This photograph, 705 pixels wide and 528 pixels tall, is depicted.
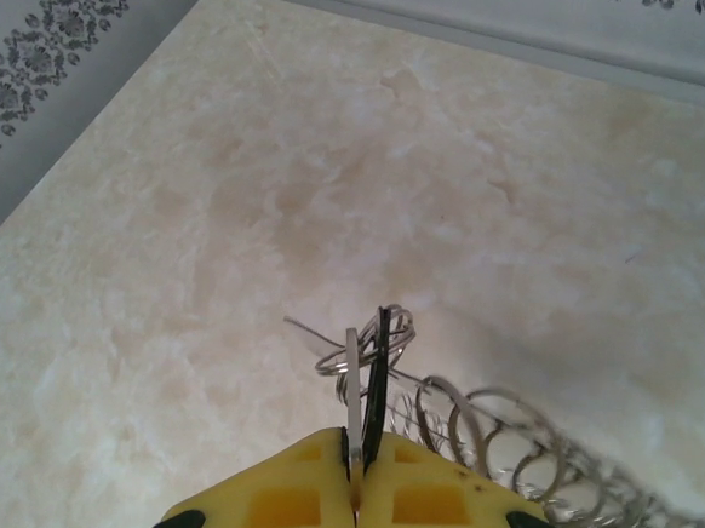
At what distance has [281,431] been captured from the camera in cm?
33.5

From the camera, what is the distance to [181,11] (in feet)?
2.213

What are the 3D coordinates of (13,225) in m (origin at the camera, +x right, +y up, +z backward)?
(-0.407, 0.046, -0.571)

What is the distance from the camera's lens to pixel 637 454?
0.836 feet

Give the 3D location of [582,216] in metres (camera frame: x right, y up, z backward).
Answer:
(0.157, 0.033, -0.325)

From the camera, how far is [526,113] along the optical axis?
1.237ft

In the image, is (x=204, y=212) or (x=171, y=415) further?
(x=204, y=212)

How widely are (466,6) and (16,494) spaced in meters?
0.583

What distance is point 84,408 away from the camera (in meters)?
0.409

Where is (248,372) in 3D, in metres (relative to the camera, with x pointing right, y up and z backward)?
(-0.080, -0.084, -0.366)

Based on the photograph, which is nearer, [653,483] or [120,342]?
[653,483]

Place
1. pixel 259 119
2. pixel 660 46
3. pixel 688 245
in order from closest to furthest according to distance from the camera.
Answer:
pixel 688 245 < pixel 660 46 < pixel 259 119

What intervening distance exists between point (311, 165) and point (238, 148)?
0.311 ft

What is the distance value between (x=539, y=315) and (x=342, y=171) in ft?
0.678

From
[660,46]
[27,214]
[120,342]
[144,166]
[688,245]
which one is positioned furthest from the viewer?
[27,214]

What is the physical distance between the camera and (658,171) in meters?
0.319

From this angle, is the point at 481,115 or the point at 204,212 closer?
the point at 481,115

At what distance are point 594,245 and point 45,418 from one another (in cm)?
47.3

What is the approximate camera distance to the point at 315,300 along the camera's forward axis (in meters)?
0.372

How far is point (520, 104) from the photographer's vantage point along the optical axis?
0.382 m

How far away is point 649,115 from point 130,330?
0.455m

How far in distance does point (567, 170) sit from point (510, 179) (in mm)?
40

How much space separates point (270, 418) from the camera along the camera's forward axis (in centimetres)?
34.3
